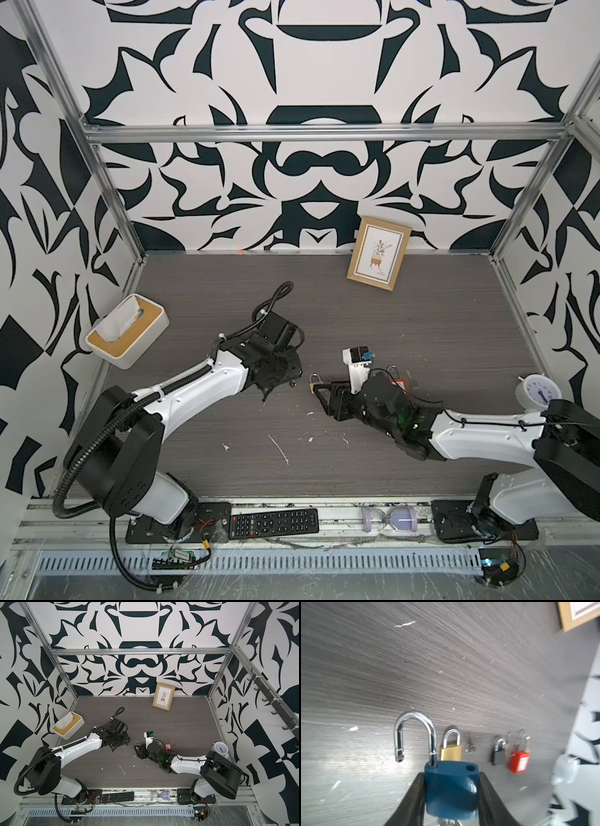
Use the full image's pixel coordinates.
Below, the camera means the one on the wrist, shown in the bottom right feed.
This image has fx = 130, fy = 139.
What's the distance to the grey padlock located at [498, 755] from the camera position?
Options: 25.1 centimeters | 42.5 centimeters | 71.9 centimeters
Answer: 25.1 centimeters
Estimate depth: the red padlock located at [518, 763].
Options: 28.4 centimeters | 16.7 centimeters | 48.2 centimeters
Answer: 28.4 centimeters
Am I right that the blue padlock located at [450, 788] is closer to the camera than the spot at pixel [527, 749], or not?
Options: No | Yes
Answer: Yes
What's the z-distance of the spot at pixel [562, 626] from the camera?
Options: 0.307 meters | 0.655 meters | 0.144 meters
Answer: 0.307 meters
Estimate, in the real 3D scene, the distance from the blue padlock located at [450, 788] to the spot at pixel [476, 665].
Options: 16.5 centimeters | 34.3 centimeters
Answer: 16.5 centimeters
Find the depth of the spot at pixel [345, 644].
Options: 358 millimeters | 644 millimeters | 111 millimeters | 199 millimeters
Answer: 111 millimeters
